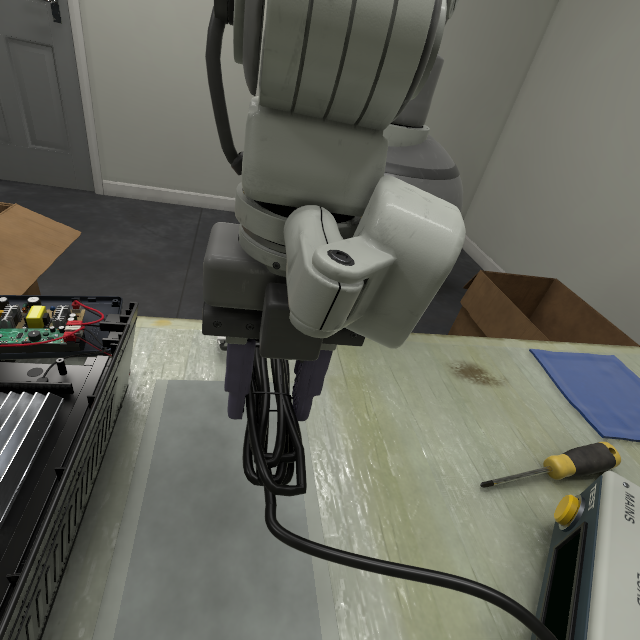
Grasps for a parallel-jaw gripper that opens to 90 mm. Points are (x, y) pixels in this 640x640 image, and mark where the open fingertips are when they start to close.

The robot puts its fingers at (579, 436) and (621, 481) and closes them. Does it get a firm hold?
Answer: No

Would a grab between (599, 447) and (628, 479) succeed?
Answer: No

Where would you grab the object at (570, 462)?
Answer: [[533, 455], [561, 490]]

